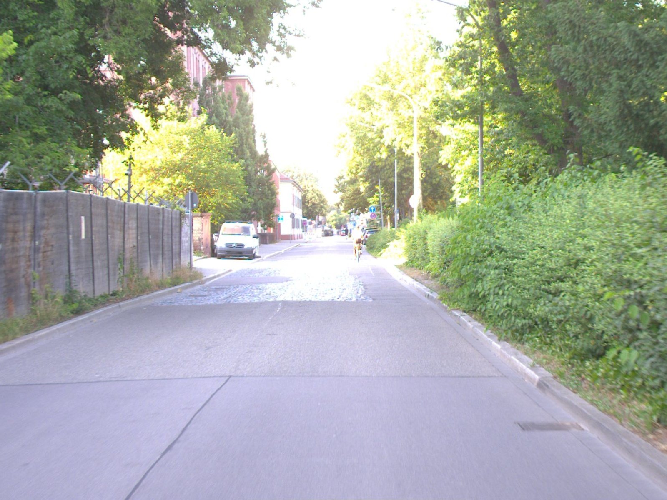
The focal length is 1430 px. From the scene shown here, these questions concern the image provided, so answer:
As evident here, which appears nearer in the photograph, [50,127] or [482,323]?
[482,323]

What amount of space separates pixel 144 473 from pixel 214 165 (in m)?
66.7

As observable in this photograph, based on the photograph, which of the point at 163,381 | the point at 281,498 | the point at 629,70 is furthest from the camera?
the point at 629,70

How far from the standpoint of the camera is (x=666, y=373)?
35.8 ft

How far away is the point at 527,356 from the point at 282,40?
35.9 ft

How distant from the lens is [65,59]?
23751 mm

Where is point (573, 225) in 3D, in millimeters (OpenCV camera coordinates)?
(2610, -263, 15494)

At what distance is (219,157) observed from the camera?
76393 mm

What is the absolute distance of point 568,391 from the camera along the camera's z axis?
514 inches

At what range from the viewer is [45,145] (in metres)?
23.8

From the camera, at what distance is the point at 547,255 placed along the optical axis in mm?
16593

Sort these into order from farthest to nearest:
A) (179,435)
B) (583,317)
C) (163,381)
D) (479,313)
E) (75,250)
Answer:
(75,250), (479,313), (163,381), (583,317), (179,435)

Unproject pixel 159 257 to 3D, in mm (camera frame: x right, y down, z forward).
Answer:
(-4545, 204, 37316)

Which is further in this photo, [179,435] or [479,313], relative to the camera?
[479,313]

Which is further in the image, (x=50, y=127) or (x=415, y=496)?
(x=50, y=127)

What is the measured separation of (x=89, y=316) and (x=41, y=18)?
5272 millimetres

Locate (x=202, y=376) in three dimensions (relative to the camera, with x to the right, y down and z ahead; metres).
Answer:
(-1.42, 1.35, 15.49)

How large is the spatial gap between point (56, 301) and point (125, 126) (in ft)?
24.1

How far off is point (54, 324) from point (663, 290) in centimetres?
1480

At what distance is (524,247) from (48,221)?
9.01 meters

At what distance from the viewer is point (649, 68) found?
714 inches

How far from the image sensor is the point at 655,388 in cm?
1152

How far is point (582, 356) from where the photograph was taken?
1421 centimetres
